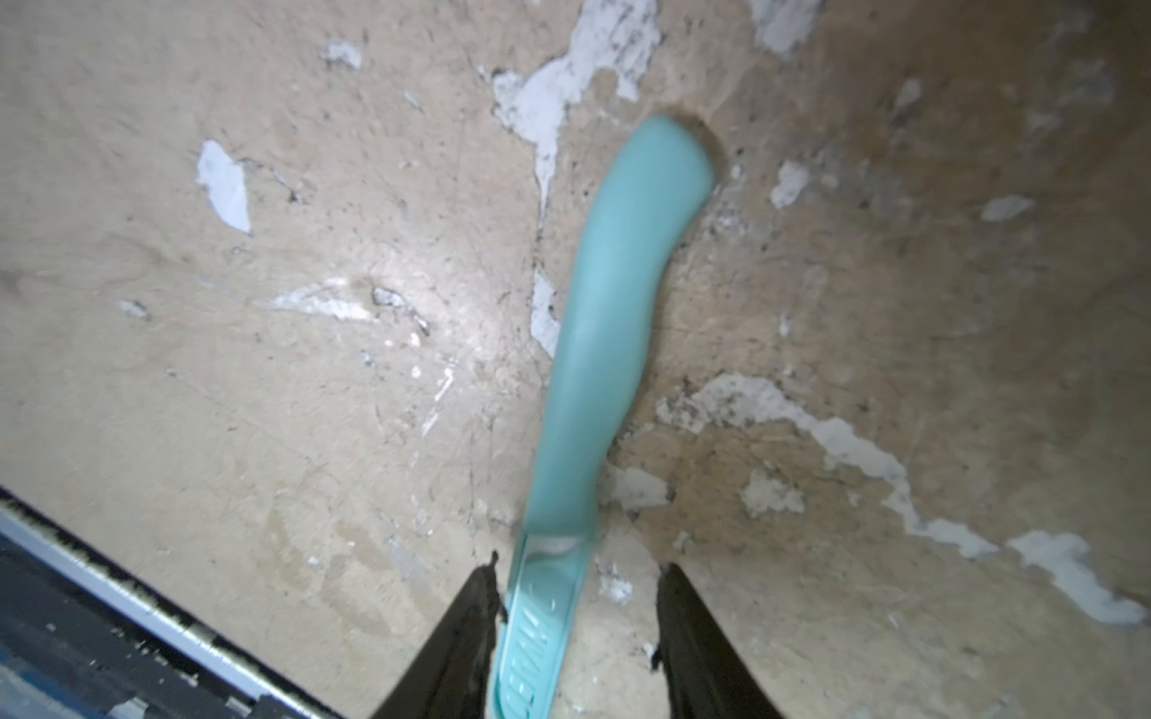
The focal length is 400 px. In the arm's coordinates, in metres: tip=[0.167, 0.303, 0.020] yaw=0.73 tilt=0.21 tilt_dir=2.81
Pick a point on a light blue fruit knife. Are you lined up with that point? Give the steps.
Light blue fruit knife: pixel (593, 353)
Going straight down, the gripper lands at: (578, 561)
Error right in the picture ≈ 0.003 m
Error up in the picture ≈ 0.053 m
Picture right, in the arm's axes = (cos(yaw), sin(yaw)) = (cos(0.73), sin(0.73)) = (0.745, 0.667)
Picture up, in the arm's axes = (-sin(yaw), cos(yaw)) = (-0.667, 0.745)
Move = error right · picture right + error up · picture up = 0.003 · (0.745, 0.667) + 0.053 · (-0.667, 0.745) = (-0.033, 0.041) m
Target = tip + move = (0.167, 0.303) + (-0.033, 0.041) = (0.134, 0.344) m
Distance to move = √((-0.033)² + 0.041²) = 0.053 m
Lined up (within 0.02 m)? 0.053 ≥ 0.02, so no
